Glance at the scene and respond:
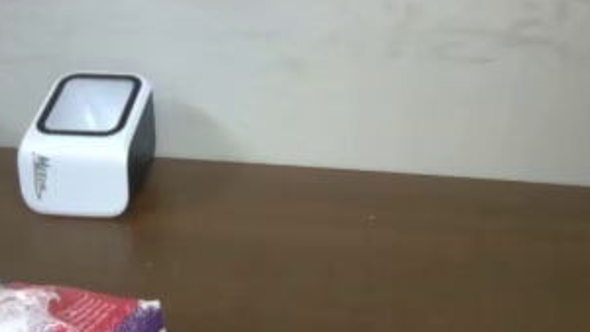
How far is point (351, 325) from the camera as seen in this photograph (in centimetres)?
40.1

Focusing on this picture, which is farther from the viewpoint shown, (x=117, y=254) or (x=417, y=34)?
(x=417, y=34)

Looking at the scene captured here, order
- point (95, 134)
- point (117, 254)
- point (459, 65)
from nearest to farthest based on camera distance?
point (117, 254) < point (95, 134) < point (459, 65)

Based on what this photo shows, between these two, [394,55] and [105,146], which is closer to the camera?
[105,146]

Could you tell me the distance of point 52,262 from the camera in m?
0.472

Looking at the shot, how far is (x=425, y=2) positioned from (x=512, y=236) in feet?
0.709

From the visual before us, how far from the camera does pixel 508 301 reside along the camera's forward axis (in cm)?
42.5

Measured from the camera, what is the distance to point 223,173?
61.9 centimetres

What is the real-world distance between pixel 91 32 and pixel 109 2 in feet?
0.112

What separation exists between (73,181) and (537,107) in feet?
1.354

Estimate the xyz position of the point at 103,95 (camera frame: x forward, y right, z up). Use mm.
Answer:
(570, -165, 60)

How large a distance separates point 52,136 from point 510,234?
14.99 inches

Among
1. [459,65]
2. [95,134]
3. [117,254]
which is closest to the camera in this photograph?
[117,254]

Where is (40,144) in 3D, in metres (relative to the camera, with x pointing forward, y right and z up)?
(0.523, -0.203, 0.016)

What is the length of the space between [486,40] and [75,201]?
379 mm

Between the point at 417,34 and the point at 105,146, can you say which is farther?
the point at 417,34

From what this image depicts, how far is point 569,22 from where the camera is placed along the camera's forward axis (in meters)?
0.557

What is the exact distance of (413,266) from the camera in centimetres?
46.7

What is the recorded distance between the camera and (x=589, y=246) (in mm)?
498

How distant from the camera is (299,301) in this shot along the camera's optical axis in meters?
0.426

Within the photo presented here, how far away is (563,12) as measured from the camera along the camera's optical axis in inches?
21.82

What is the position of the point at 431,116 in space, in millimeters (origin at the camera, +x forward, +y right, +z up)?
(606, 130, 45)

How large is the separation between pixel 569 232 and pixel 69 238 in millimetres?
405
